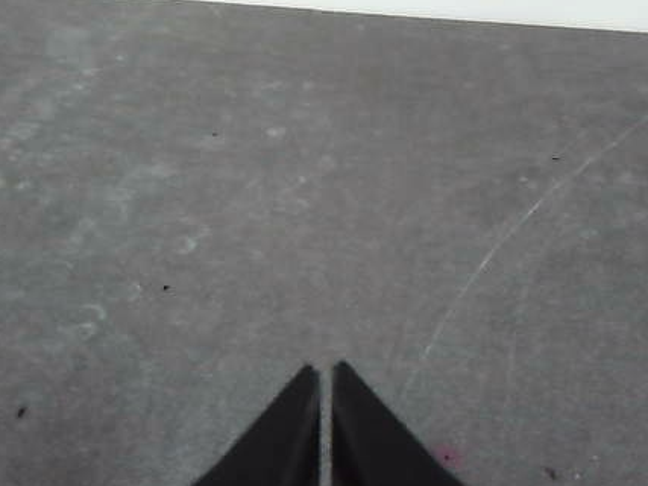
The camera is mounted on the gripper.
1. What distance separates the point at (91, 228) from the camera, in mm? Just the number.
375
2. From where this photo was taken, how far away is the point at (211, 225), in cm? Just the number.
38.4
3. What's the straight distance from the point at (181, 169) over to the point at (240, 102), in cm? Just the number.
11.3
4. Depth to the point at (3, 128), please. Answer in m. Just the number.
0.466
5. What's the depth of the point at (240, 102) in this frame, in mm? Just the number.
524
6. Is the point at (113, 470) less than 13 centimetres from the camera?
no
